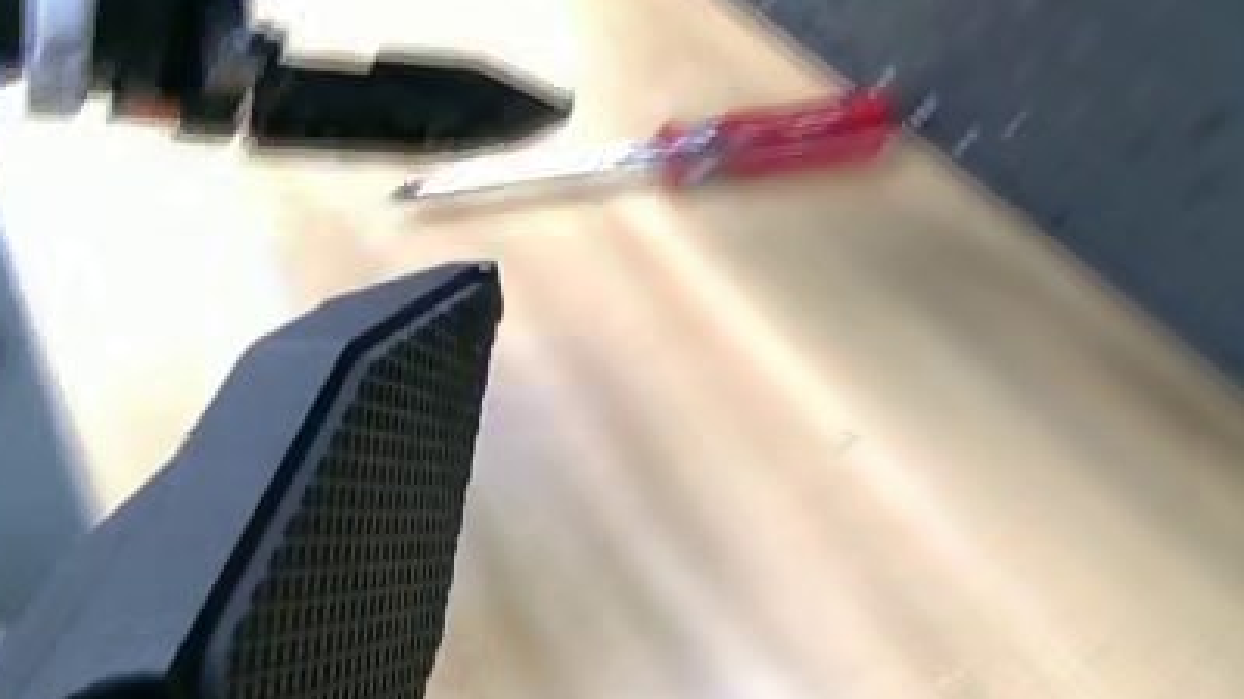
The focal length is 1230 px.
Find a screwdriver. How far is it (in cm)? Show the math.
Location: (825, 132)
Endpoints: (407, 200), (898, 121)
Apparent size = sqrt((898 - 407)^2 + (200 - 121)^2) = 497 px
Real size ≈ 18.2 cm
Distance = focal length * real size / apparent size = 1230 * 18.2 / 497 = 45.0 cm
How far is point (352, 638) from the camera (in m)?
0.073
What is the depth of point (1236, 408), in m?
0.352
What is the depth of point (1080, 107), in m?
0.347
